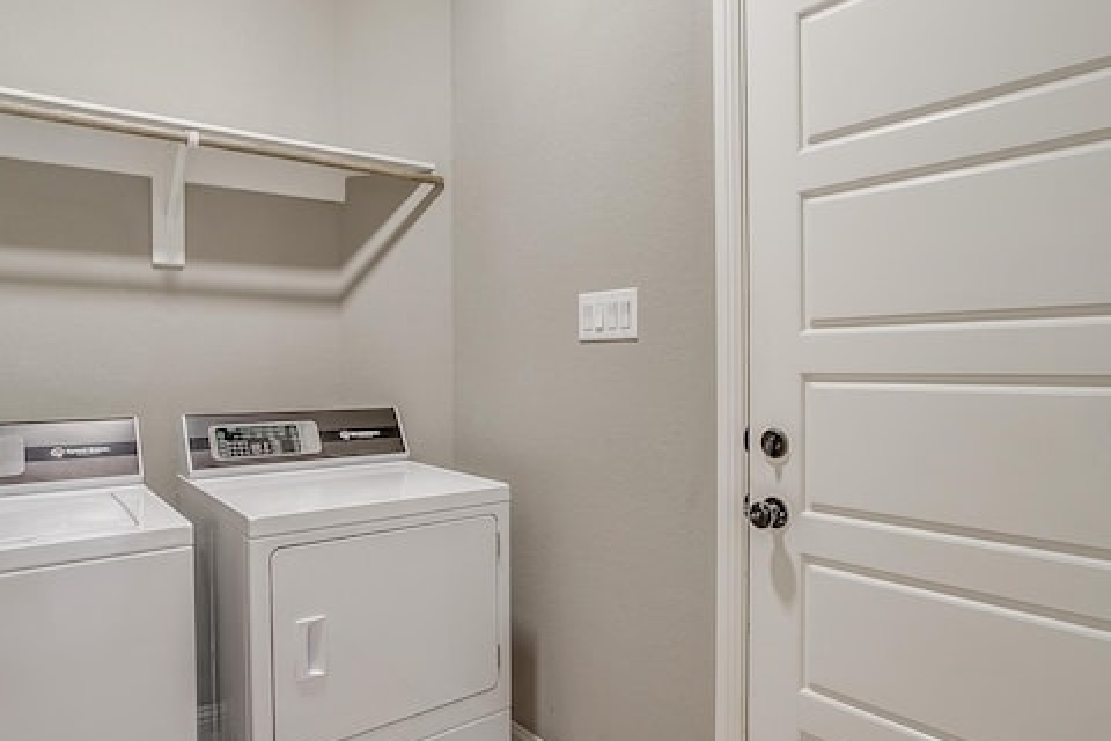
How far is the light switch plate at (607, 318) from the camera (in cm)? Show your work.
Edges: (577, 314), (637, 314)
Actual span: about 15.5 cm
Span in the image = 637 - 577 = 60 px
Focal length: about 720 px
Distance = focal length * actual span / span in the image = 720 * 15.5 / 60 = 186.0 cm
